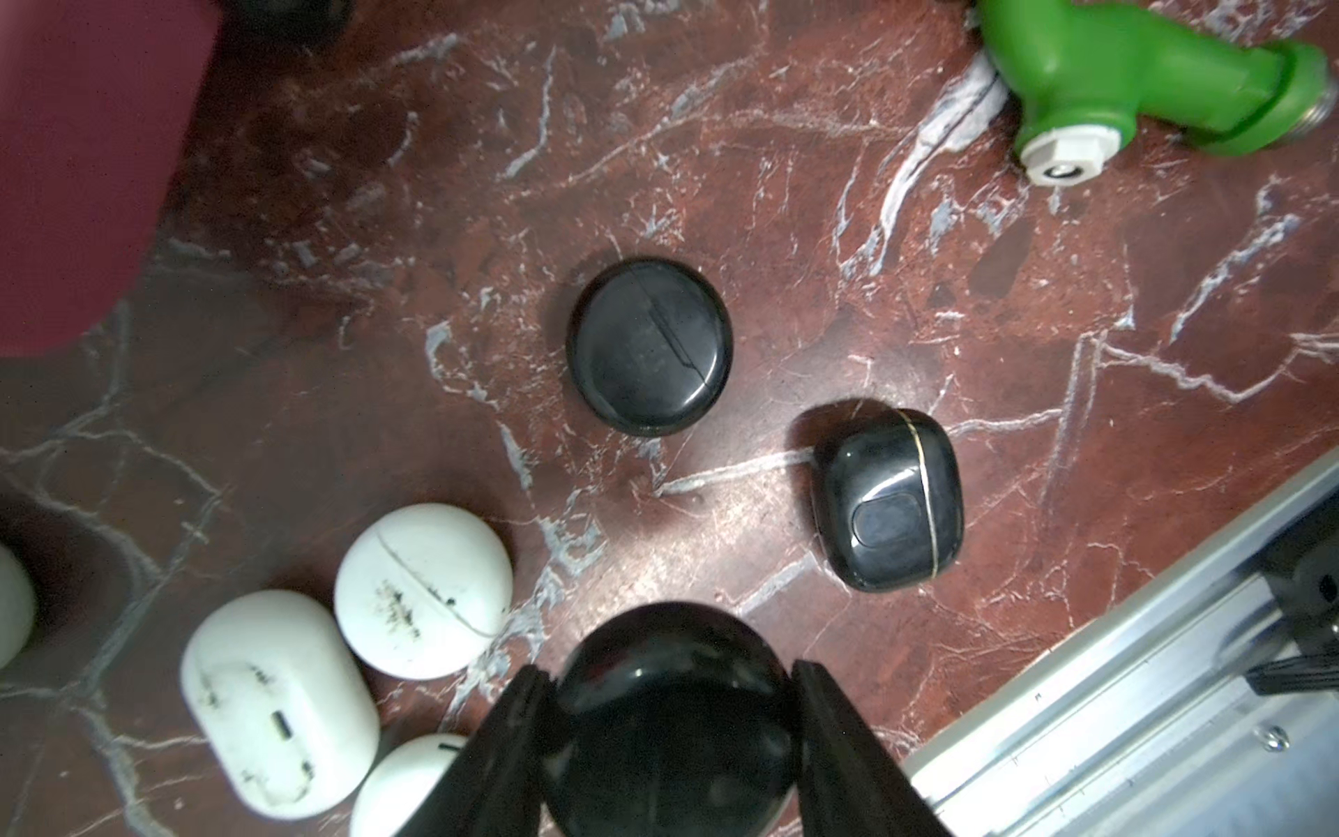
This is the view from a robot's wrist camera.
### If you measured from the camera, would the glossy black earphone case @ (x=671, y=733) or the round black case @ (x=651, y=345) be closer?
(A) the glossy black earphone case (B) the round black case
A

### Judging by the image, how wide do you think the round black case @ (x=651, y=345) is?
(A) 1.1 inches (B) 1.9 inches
B

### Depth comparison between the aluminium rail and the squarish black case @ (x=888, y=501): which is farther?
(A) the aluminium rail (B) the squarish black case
A

